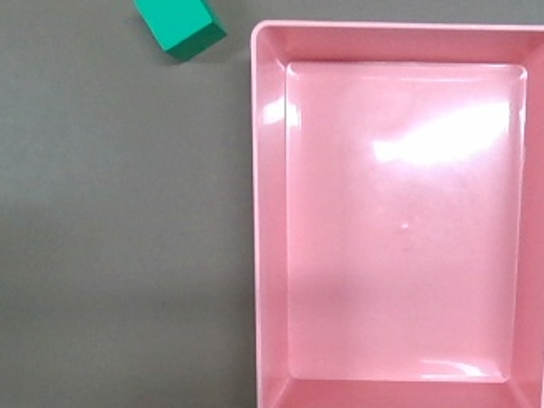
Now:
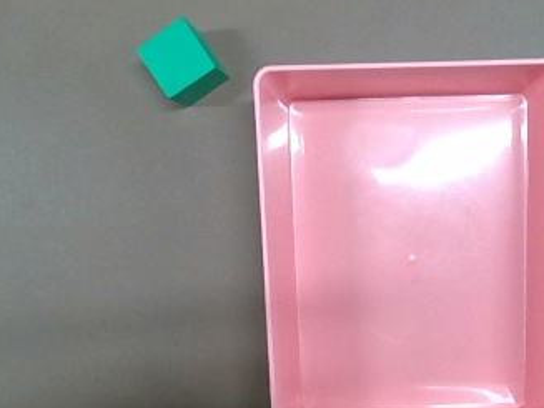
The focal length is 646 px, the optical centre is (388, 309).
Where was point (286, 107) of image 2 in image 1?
[284, 66]
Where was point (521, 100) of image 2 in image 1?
[521, 71]
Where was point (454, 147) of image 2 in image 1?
[452, 115]
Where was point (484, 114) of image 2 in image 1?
[483, 83]
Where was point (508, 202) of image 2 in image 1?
[503, 174]
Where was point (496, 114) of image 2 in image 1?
[495, 84]
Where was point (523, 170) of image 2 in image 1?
[520, 142]
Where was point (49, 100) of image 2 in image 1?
[41, 49]
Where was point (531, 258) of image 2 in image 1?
[524, 231]
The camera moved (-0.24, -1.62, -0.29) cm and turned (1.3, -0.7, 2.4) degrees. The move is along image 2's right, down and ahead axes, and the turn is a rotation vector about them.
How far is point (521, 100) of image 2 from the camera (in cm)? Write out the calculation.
In image 1: (521, 71)
Lens distortion: small
Without the rotation = (521, 71) rotated by (-1.3, 0.7, -2.4) degrees = (518, 81)
Shift in y = 81 − 100 = -19 px
Pixels from centre = 81 − 309 = -228 px
Depth = (focal length × move down − pixels from centre × move ahead) / shift = (646 × (-1.62) − (-228) × (-0.29)) / (-19) = (-1046.52 − 66.12) / (-19) = -1112.64 / (-19) = 58.6 cm
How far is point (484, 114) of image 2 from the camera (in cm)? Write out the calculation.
In image 1: (483, 83)
Lens distortion: small
Without the rotation = (483, 83) rotated by (-1.3, 0.7, -2.4) degrees = (481, 95)
Shift in y = 95 − 114 = -19 px
Pixels from centre = 95 − 309 = -214 px
Depth = (focal length × move down − pixels from centre × move ahead) / shift = (646 × (-1.62) − (-214) × (-0.29)) / (-19) = (-1046.52 − 62.06) / (-19) = -1108.58 / (-19) = 58.3 cm
